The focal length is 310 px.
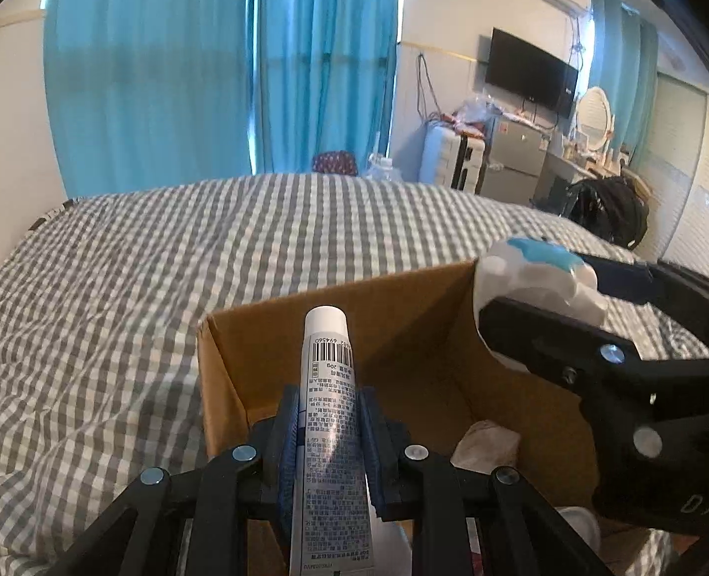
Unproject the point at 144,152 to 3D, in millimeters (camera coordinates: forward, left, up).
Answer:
(733, 648, 456)

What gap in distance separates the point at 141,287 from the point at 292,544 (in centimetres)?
30.2

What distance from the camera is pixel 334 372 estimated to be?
10.4cm

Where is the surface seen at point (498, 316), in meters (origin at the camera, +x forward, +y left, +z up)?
(0.086, -0.044, -0.008)

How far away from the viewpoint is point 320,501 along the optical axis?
71 millimetres

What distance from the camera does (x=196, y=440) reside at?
170 millimetres

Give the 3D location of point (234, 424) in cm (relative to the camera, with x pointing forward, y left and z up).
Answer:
(14.3, 6.4, -7.3)

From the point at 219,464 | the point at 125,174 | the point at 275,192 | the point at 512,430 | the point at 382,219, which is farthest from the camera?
the point at 125,174

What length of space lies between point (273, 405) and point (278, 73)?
2040 millimetres

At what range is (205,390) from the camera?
0.369 feet

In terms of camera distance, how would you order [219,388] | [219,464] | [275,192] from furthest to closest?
[275,192] > [219,388] > [219,464]

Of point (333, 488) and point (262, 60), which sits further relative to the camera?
point (262, 60)

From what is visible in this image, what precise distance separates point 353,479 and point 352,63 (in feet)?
7.036

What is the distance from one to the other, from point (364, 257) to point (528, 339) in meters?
0.257

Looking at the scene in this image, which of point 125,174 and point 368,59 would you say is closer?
point 125,174

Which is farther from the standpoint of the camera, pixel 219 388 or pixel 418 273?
pixel 418 273

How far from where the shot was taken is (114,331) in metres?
0.221

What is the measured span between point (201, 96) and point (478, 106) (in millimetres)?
1527

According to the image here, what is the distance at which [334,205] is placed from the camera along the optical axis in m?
0.395

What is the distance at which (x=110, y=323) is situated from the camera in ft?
0.748

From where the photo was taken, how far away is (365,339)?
0.653 ft

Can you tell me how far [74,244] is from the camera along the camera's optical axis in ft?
1.009

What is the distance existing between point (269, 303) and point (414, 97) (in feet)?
6.519
